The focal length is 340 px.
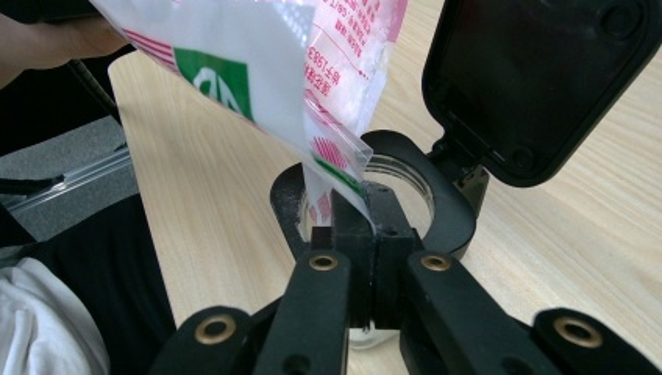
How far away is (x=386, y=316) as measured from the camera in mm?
83

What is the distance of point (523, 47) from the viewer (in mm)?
112

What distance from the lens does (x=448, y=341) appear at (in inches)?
2.15

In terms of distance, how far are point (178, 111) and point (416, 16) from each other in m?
0.284

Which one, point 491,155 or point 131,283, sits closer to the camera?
point 491,155

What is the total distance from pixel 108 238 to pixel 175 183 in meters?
0.141

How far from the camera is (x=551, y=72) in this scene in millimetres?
106

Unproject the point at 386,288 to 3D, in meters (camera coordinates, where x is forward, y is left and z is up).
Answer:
(0.082, -0.013, -0.024)

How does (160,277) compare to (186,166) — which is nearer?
(186,166)

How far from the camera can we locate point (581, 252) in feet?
0.662

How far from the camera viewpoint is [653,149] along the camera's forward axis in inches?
9.44

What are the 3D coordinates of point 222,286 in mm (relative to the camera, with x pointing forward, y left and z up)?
(220, 70, -65)

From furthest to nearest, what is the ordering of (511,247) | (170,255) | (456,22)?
1. (170,255)
2. (511,247)
3. (456,22)

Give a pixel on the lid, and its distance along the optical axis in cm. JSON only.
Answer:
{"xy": [537, 80], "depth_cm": 11.1}

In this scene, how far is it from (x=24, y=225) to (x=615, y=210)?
152.9cm

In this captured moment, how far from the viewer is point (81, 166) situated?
128.1 centimetres

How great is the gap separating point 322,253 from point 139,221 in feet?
1.189

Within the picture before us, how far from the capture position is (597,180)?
0.755 feet
